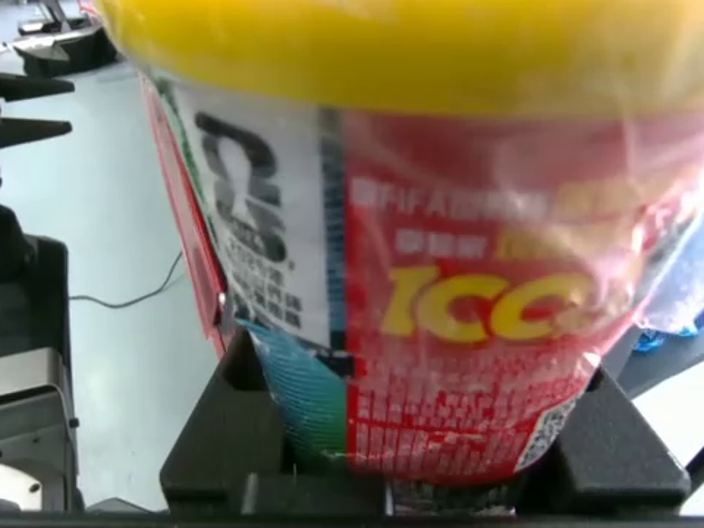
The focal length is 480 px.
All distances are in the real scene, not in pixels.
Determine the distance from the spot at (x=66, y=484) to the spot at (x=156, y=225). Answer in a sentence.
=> The Euclidean distance from the spot at (x=66, y=484) to the spot at (x=156, y=225) measures 151.6 cm.
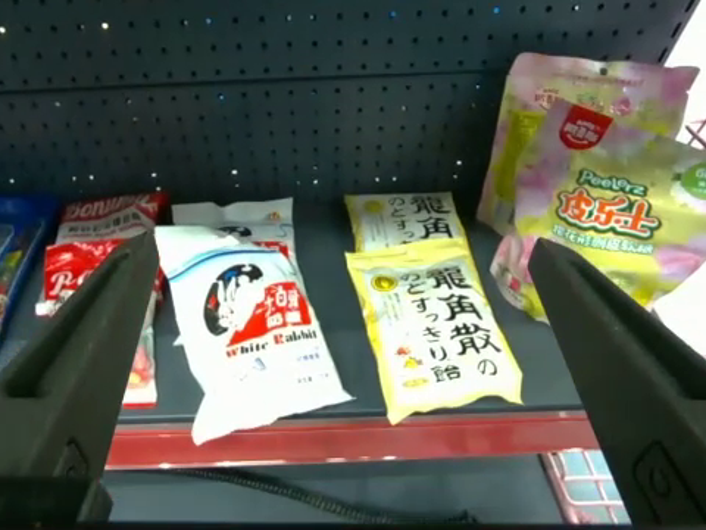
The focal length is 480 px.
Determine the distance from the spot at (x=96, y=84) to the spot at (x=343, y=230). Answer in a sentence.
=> The Euclidean distance from the spot at (x=96, y=84) to the spot at (x=343, y=230) measures 29.8 cm.
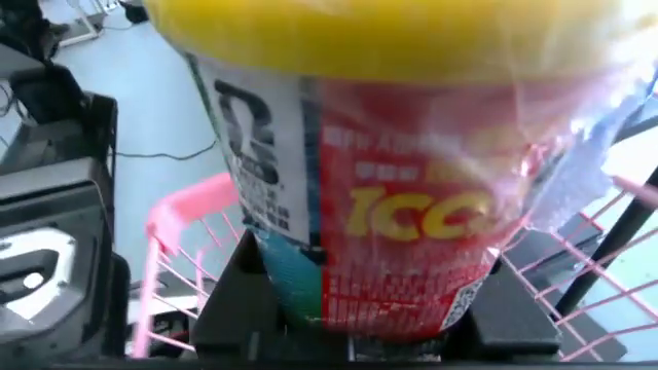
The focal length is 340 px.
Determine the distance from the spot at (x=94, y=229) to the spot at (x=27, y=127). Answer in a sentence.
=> The Euclidean distance from the spot at (x=94, y=229) to the spot at (x=27, y=127) measures 25.2 cm.
